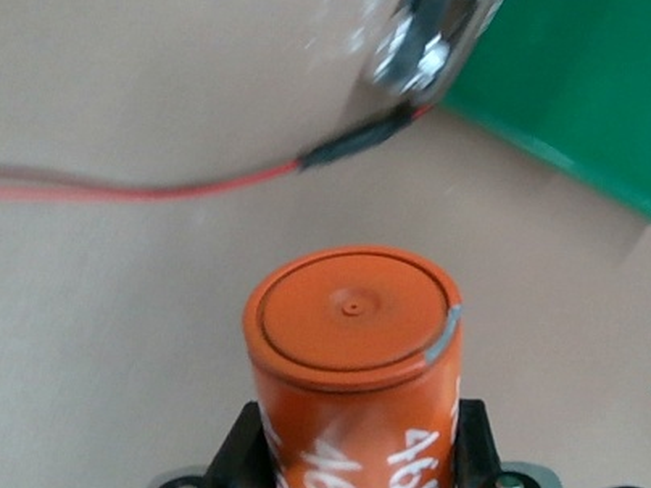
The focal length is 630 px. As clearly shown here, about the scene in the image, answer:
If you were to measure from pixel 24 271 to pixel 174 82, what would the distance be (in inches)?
4.58

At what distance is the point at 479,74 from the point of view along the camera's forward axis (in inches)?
8.94

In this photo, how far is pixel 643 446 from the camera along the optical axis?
41.0cm

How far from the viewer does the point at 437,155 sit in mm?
311

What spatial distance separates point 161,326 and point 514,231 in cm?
19.2

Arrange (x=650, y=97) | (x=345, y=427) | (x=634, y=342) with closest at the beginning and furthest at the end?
(x=345, y=427) < (x=650, y=97) < (x=634, y=342)

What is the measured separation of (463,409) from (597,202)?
0.735ft

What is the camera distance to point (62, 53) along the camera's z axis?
0.907 feet

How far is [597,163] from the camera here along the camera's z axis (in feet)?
0.812

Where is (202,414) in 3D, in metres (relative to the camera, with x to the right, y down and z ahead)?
(-0.066, 0.093, 0.360)

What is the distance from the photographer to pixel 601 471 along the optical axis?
414 mm

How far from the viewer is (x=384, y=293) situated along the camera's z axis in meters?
0.133

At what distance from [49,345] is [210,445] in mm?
102

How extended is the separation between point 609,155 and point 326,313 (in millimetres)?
173

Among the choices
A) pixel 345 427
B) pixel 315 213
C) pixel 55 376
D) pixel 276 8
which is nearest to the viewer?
pixel 345 427

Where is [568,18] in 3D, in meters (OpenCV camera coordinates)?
(0.091, -0.085, 0.220)

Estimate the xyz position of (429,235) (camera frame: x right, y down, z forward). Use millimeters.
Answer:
(56, -4, 329)

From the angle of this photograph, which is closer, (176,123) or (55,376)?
(176,123)

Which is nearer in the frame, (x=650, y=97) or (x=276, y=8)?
(x=650, y=97)

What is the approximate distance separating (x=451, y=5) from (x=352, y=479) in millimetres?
172

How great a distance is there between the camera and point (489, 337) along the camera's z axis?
0.359 meters

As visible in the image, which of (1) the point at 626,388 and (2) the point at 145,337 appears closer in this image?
(2) the point at 145,337

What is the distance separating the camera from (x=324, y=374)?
0.117 metres
